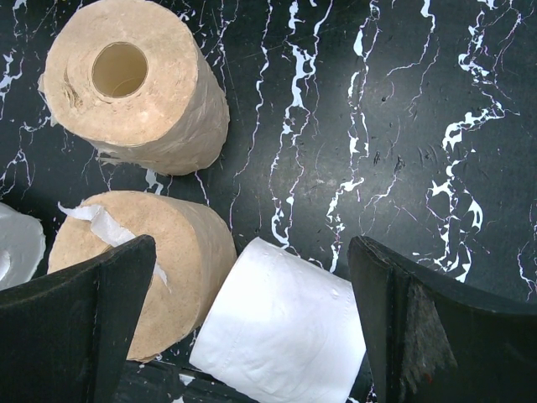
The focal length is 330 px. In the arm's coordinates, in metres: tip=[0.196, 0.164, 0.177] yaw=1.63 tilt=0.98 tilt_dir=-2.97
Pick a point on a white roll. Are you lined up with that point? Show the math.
White roll: at (21, 231)
Going straight down, the gripper lands at: (282, 238)
Gap right in the image ~ -0.233 m
Gap up in the image ~ 0.006 m
Image right, in the arm's axes = (cos(yaw), sin(yaw)) = (cos(1.63), sin(1.63)) = (-0.059, 0.998)
Image up, in the arm's axes = (-sin(yaw), cos(yaw)) = (-0.998, -0.059)
Move = gap right * image right + gap up * image up = -0.233 * (-0.059, 0.998) + 0.006 * (-0.998, -0.059) = (0.008, -0.233) m
New position = tip + move = (0.196, 0.164) + (0.008, -0.233) = (0.204, -0.069) m
Length of the move = sqrt(0.008**2 + (-0.233)**2) = 0.233 m
Lined up (within 0.02 m)? 0.233 >= 0.02, so no
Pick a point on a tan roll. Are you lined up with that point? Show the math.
Tan roll: at (196, 255)
Going straight down, the gripper lands at: (282, 238)
Gap right in the image ~ -0.046 m
Gap up in the image ~ -0.010 m
Image right, in the arm's axes = (cos(yaw), sin(yaw)) = (cos(1.63), sin(1.63)) = (-0.059, 0.998)
Image up, in the arm's axes = (-sin(yaw), cos(yaw)) = (-0.998, -0.059)
Move = gap right * image right + gap up * image up = -0.046 * (-0.059, 0.998) + (-0.010) * (-0.998, -0.059) = (0.013, -0.045) m
New position = tip + move = (0.196, 0.164) + (0.013, -0.045) = (0.209, 0.119) m
Length of the move = sqrt(0.013**2 + (-0.045)**2) = 0.047 m
Lined up (within 0.02 m)? 0.047 >= 0.02, so no
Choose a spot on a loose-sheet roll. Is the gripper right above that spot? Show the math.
Loose-sheet roll: at (280, 337)
Going straight down, the gripper lands at: (282, 238)
Gap right in the image ~ 0.006 m
Gap up in the image ~ -0.061 m
Image right, in the arm's axes = (cos(yaw), sin(yaw)) = (cos(1.63), sin(1.63)) = (-0.059, 0.998)
Image up, in the arm's axes = (-sin(yaw), cos(yaw)) = (-0.998, -0.059)
Move = gap right * image right + gap up * image up = 0.006 * (-0.059, 0.998) + (-0.061) * (-0.998, -0.059) = (0.061, 0.010) m
New position = tip + move = (0.196, 0.164) + (0.061, 0.010) = (0.257, 0.174) m
Length of the move = sqrt(0.061**2 + 0.010**2) = 0.062 m
Lined up (within 0.02 m)? 0.062 >= 0.02, so no
